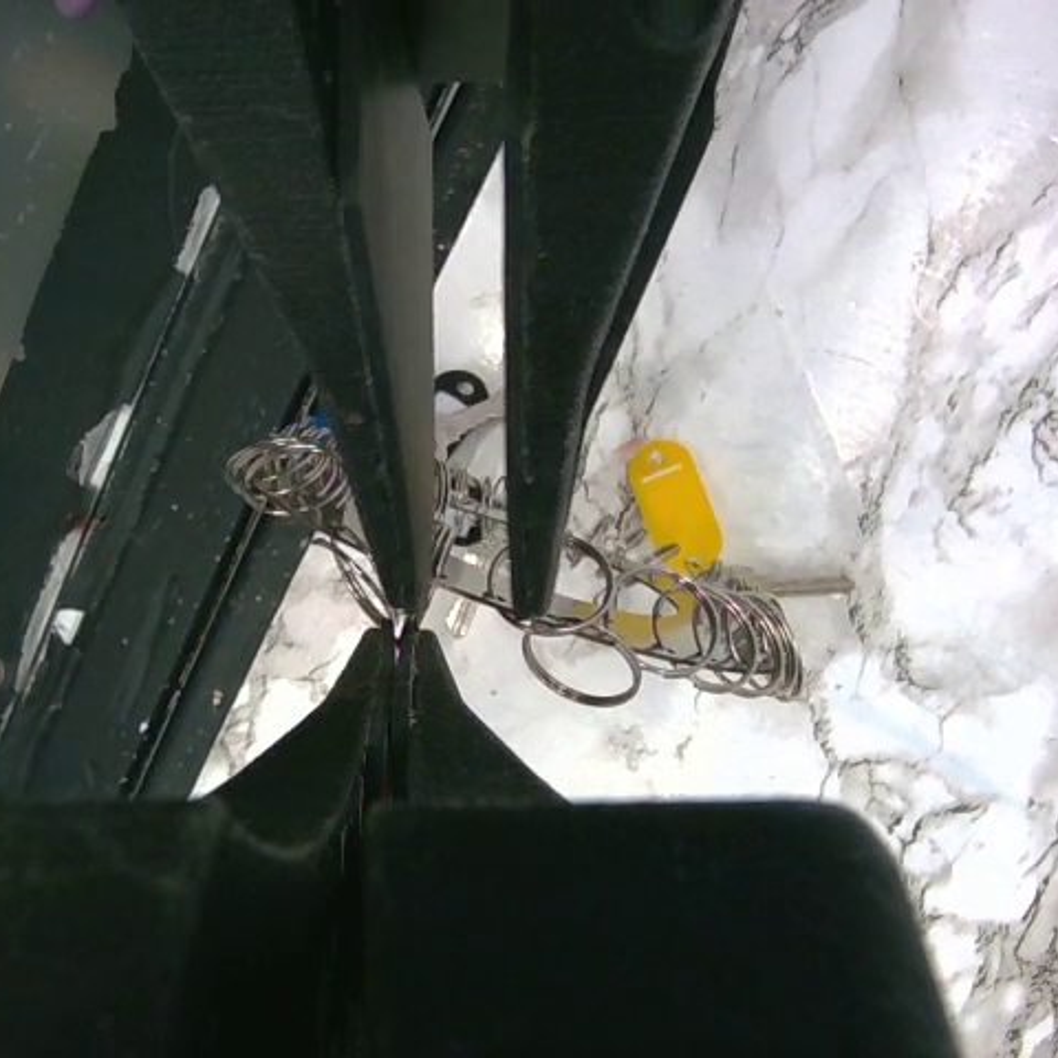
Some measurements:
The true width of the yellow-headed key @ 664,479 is 2.3 centimeters.
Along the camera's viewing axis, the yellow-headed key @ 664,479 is 29.5 centimeters out.
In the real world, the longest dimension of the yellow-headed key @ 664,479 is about 4.7 centimeters.
